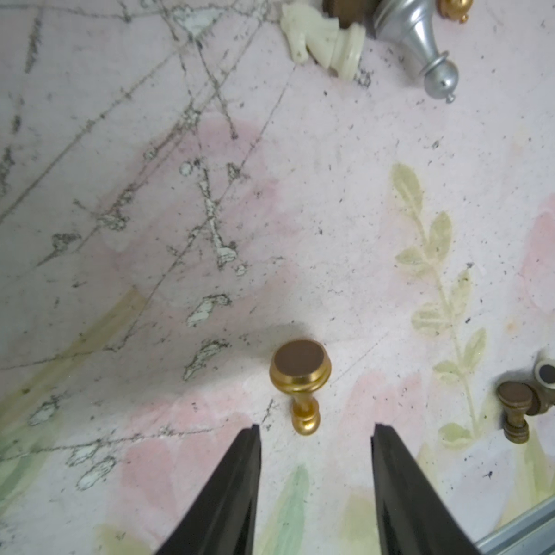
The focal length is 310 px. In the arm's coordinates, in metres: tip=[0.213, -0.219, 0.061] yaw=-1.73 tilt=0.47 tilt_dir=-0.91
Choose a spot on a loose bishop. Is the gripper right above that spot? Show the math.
Loose bishop: at (421, 43)
Spot straight below the gripper: (294, 401)
Offset right in the image ≈ 0.051 m
Offset up in the image ≈ 0.127 m
Image right, in the arm's axes = (cos(yaw), sin(yaw)) = (cos(-1.73), sin(-1.73)) = (-0.159, -0.987)
Image up, in the arm's axes = (-sin(yaw), cos(yaw)) = (0.987, -0.159)
Move = offset right × image right + offset up × image up = 0.051 × (-0.159, -0.987) + 0.127 × (0.987, -0.159) = (0.117, -0.071) m
Target = tip + move = (0.213, -0.219) + (0.117, -0.071) = (0.330, -0.290) m
Length of the move = √(0.117² + (-0.071)²) = 0.137 m
Lined up (within 0.02 m)? 0.137 ≥ 0.02, so no
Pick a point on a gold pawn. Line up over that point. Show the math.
Gold pawn: at (301, 379)
Spot straight below the gripper: (294, 401)
Offset right in the image ≈ 0.003 m
Offset up in the image ≈ 0.009 m
Image right, in the arm's axes = (cos(yaw), sin(yaw)) = (cos(-1.73), sin(-1.73)) = (-0.159, -0.987)
Image up, in the arm's axes = (-sin(yaw), cos(yaw)) = (0.987, -0.159)
Move = offset right × image right + offset up × image up = 0.003 × (-0.159, -0.987) + 0.009 × (0.987, -0.159) = (0.008, -0.004) m
Target = tip + move = (0.213, -0.219) + (0.008, -0.004) = (0.221, -0.223) m
Length of the move = √(0.008² + (-0.004)²) = 0.009 m
Already lined up (within 0.02 m)? 0.009 < 0.02, so yes
